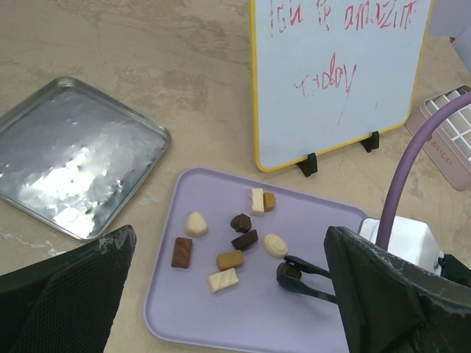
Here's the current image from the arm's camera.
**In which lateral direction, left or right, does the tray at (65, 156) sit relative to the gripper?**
left

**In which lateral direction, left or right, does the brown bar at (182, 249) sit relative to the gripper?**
left

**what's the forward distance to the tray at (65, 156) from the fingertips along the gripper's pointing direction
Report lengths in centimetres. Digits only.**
21.1

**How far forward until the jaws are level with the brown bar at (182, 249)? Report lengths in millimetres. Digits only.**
113

